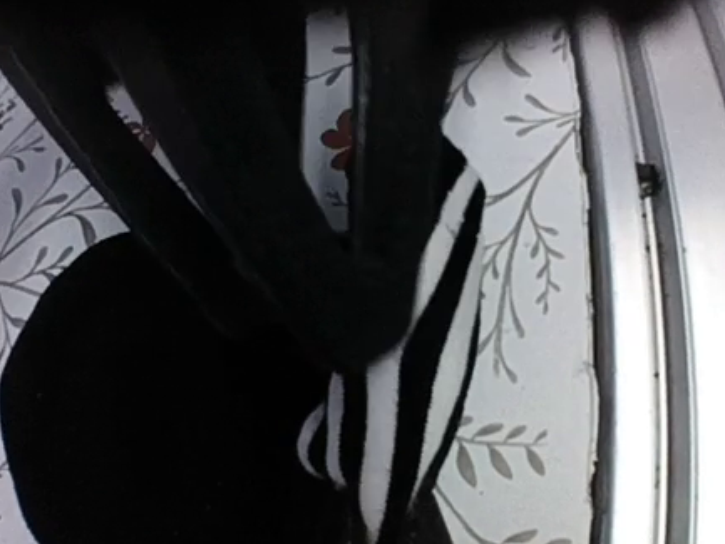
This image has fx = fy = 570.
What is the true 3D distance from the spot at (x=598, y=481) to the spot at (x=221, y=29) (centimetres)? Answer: 10.4 centimetres.
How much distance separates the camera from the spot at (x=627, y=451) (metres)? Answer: 0.104 metres.
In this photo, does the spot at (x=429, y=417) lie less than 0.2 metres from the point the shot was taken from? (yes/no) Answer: Yes.
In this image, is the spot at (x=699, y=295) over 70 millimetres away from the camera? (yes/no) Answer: Yes.
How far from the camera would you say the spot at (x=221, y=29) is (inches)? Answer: 2.2 inches.
